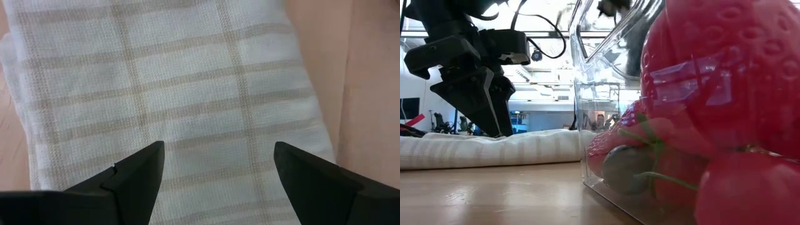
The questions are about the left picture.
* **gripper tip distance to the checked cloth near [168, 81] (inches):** 2.0
